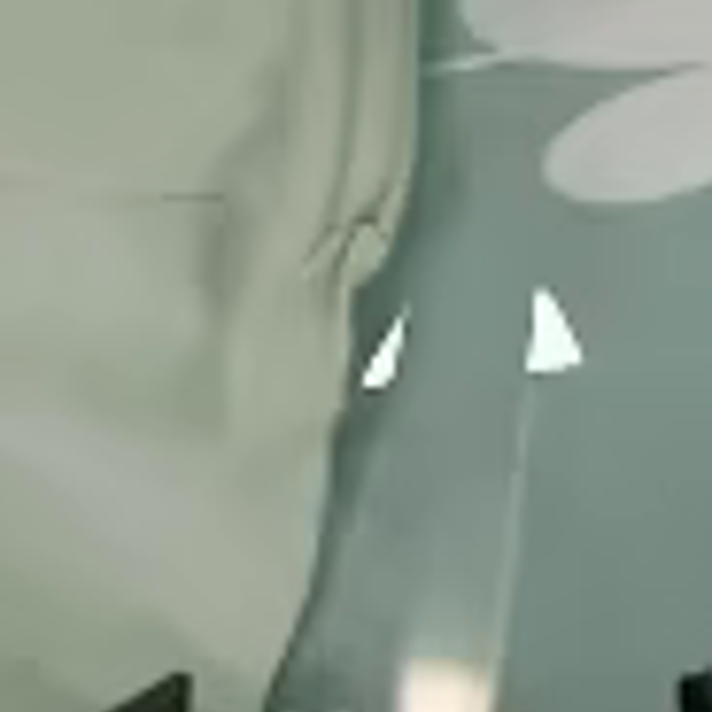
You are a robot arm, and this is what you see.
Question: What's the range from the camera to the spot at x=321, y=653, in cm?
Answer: In this image, the depth of the spot at x=321, y=653 is roughly 28.2 centimeters.

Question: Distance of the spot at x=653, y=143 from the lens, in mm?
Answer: The range from the camera to the spot at x=653, y=143 is 190 millimeters.

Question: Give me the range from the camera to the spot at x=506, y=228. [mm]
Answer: The distance between the lens and the spot at x=506, y=228 is 207 millimeters.

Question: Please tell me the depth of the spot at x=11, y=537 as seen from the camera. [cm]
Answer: The spot at x=11, y=537 appears at a camera distance of 30.0 centimeters.

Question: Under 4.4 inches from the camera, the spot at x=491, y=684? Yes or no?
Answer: No.

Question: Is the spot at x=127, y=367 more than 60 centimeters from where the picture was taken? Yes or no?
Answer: No.

